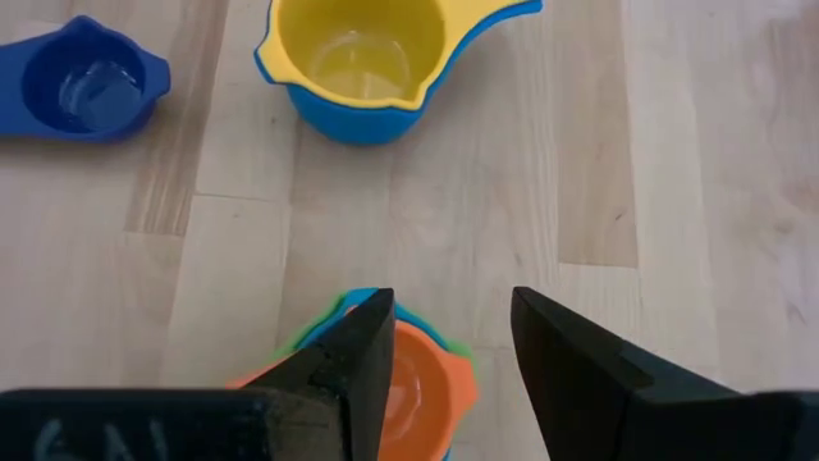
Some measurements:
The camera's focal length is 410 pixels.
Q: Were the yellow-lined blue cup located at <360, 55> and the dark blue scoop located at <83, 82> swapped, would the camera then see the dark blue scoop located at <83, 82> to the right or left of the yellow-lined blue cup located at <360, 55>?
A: Right.
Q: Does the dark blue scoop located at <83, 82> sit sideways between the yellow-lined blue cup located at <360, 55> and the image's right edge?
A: No.
